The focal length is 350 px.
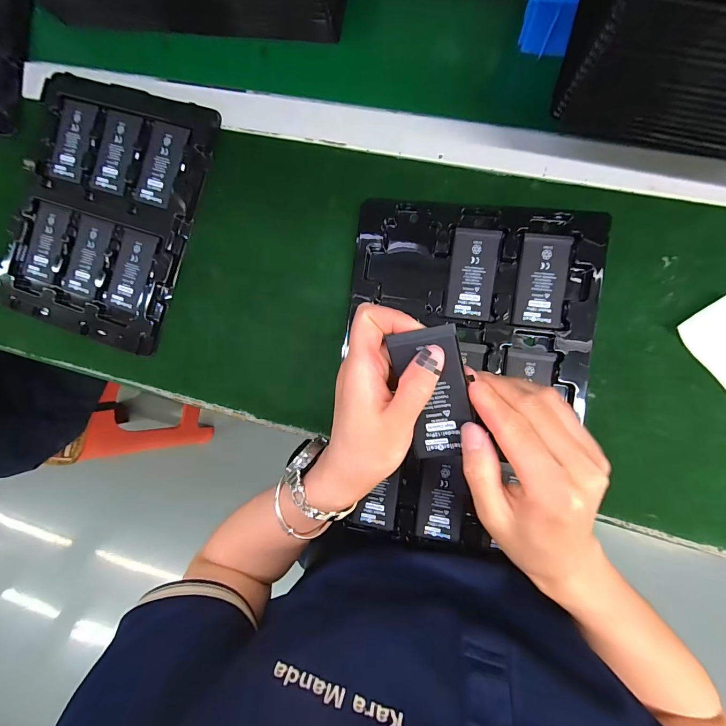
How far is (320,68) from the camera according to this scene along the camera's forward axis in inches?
19.51

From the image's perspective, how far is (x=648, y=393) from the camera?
0.322 m

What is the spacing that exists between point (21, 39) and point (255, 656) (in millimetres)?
697

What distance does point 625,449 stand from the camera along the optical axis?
1.073 feet

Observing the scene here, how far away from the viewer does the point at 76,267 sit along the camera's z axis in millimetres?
406

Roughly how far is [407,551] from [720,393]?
320mm

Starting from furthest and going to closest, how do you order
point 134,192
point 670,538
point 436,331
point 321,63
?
point 321,63 > point 134,192 > point 670,538 > point 436,331

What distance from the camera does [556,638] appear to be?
0.241 meters

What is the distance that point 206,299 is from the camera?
0.385m

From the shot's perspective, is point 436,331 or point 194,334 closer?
point 436,331

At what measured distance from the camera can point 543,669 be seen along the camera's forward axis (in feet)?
0.719

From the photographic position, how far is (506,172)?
0.337 m

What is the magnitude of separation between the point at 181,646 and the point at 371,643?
13.0 centimetres

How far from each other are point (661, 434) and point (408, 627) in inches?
11.07

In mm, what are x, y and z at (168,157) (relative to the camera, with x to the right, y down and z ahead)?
(-213, -226, 385)

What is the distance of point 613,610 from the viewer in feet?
0.829

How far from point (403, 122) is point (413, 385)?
11.25 inches

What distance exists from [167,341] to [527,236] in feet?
1.278

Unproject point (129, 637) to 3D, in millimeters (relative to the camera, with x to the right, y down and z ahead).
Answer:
(-166, 195, 250)

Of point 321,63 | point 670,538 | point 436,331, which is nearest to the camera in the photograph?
point 436,331

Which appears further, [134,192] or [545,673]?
[134,192]

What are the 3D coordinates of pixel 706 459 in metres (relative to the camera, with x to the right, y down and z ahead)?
(0.307, 0.086, 0.313)
